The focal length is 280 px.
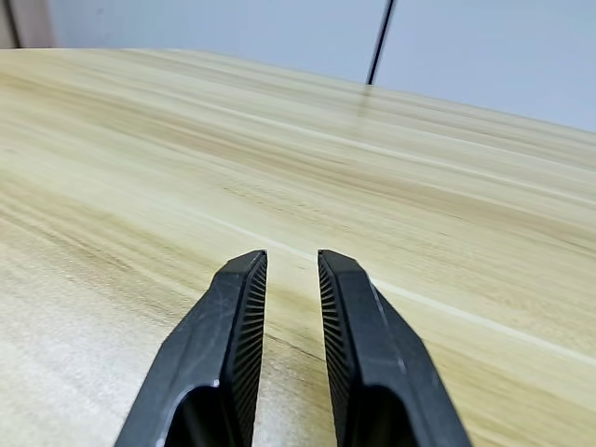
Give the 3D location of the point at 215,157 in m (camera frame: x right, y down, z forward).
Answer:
(-0.062, -0.061, 0.212)

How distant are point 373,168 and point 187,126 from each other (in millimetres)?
173

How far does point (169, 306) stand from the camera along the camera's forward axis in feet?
0.334

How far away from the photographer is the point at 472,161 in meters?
0.277

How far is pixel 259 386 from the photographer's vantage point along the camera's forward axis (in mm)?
82

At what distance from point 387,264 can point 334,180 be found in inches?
3.53

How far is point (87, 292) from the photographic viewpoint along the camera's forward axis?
103 millimetres

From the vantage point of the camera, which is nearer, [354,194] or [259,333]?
[259,333]

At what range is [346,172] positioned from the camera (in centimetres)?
21.8

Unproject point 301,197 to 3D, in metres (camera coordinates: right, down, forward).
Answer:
(0.002, -0.026, 0.178)

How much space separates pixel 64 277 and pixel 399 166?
0.236 m

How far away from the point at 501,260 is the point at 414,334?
0.119 m

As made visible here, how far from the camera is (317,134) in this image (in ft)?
0.959

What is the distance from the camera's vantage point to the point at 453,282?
0.130 meters

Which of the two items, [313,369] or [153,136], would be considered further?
[153,136]

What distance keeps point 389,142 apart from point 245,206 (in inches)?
8.19

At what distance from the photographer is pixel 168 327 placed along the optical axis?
3.80 inches

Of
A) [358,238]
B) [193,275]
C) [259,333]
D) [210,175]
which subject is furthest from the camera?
[210,175]

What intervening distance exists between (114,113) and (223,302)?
282 mm

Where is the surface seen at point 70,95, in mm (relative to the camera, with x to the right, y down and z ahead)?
(-240, -152, 296)

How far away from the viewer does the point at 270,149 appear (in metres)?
0.240

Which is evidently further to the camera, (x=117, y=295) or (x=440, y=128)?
(x=440, y=128)

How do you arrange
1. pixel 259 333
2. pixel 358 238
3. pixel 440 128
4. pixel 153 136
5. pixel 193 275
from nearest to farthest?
pixel 259 333 < pixel 193 275 < pixel 358 238 < pixel 153 136 < pixel 440 128
